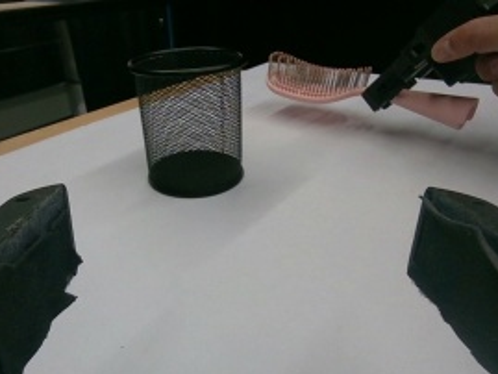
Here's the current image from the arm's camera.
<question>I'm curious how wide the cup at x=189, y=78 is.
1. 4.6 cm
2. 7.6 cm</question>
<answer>2</answer>
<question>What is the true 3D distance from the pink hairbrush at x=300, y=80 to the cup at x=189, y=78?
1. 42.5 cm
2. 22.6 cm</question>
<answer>2</answer>
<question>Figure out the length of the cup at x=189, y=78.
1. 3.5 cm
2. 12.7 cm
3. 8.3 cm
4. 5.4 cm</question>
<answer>2</answer>
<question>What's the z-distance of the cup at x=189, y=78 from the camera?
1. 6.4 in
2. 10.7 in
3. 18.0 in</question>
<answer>2</answer>
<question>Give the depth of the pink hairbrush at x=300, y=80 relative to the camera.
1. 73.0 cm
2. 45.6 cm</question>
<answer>2</answer>
